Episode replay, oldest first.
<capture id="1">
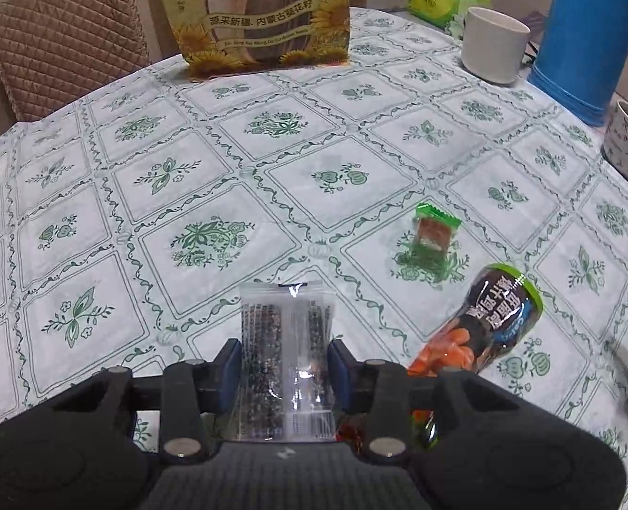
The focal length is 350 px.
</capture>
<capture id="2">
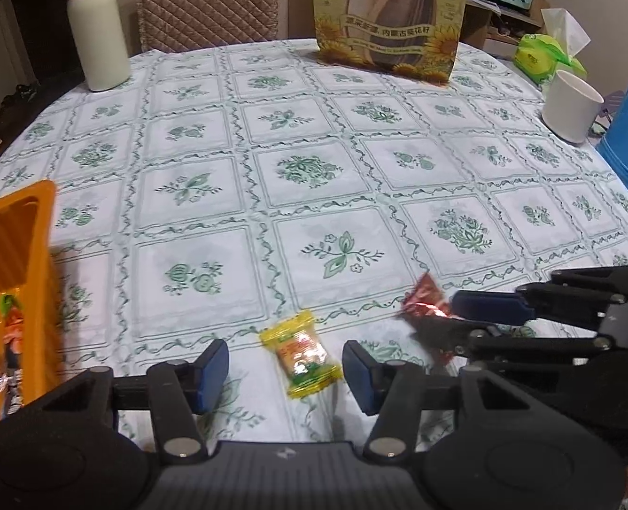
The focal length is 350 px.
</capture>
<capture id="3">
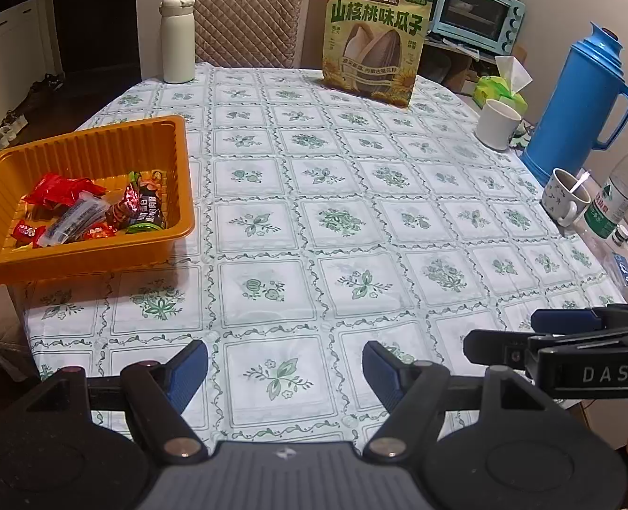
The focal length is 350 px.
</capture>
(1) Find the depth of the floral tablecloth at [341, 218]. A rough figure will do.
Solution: 41 centimetres
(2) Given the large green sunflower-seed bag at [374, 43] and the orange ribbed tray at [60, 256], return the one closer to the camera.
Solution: the orange ribbed tray
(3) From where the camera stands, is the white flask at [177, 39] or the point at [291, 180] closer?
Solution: the point at [291, 180]
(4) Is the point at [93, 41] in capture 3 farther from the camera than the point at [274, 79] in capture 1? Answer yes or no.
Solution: yes
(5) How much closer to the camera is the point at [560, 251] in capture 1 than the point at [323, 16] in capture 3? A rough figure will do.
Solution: 88 centimetres
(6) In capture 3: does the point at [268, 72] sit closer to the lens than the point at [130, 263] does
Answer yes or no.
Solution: no
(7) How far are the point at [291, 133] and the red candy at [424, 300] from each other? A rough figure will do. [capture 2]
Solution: 21 centimetres
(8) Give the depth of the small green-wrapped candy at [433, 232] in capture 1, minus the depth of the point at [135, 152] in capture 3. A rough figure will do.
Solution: -19 centimetres
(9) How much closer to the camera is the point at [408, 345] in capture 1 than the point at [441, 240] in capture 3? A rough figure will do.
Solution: 24 centimetres
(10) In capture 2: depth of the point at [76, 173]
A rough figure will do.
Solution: 27 centimetres
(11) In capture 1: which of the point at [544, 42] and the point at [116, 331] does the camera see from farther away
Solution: the point at [544, 42]
